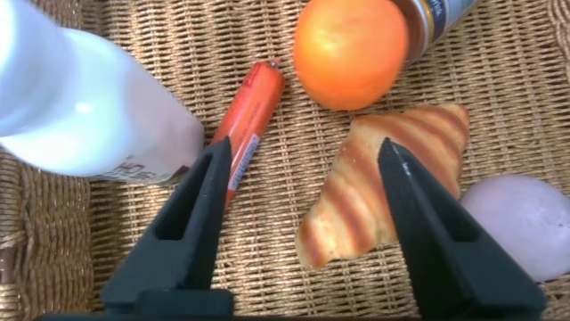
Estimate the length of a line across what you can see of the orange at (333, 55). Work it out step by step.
Actual size: about 6.8 cm
Edge pixels: (292, 55), (407, 55)
Size in the image = 407 - 292 = 115 px
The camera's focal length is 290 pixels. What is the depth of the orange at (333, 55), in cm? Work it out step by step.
Distance = focal length * actual size / size in the image = 290 * 6.8 / 115 = 17.1 cm
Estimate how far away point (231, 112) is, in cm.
20.9
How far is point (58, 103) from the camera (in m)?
0.086
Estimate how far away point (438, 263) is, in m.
0.083
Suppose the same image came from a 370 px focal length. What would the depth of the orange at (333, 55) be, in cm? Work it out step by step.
Distance = focal length * actual size / size in the image = 370 * 6.8 / 115 = 21.9 cm
